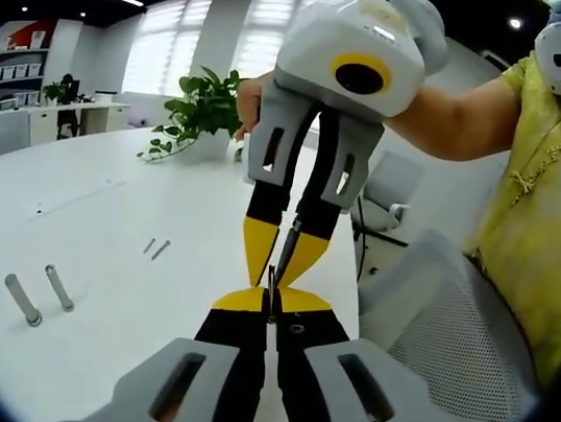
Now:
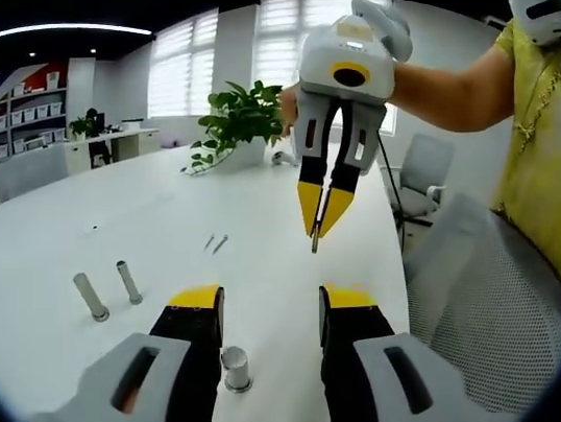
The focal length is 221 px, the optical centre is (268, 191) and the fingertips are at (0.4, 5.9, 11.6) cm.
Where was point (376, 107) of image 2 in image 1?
[372, 125]
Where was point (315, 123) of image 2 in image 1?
[282, 134]
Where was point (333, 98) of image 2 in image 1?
[315, 103]
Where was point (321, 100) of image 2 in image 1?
[299, 104]
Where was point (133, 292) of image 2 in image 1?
[65, 299]
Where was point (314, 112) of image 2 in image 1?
[284, 118]
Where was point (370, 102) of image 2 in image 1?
[366, 118]
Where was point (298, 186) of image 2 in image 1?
[245, 222]
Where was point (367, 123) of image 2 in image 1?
[357, 147]
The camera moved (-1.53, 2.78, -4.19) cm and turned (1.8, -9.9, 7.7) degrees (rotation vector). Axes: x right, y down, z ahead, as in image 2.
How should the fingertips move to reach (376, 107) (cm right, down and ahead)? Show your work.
Match in image 1: (372, 125)
Lens distortion: too large to triangulate
Depth by eye ≈ 16.5 cm
Right of the camera ≈ 9.4 cm
Down from the camera ≈ -7.3 cm
From the fingertips = (right, down, depth) − fingertips = (9.4, -7.3, 16.5) − (0.4, 5.9, 11.6) = (9.0, -13.2, 4.9) cm
Would the fingertips close on that exact spot? no
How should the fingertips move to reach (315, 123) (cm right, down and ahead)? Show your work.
Match in image 1: (282, 134)
Lens distortion: too large to triangulate
Depth by eye ≈ 18.1 cm
Right of the camera ≈ 4.0 cm
Down from the camera ≈ -5.8 cm
From the fingertips = (right, down, depth) − fingertips = (4.0, -5.8, 18.1) − (0.4, 5.9, 11.6) = (3.6, -11.7, 6.5) cm
Would the fingertips close on that exact spot? no
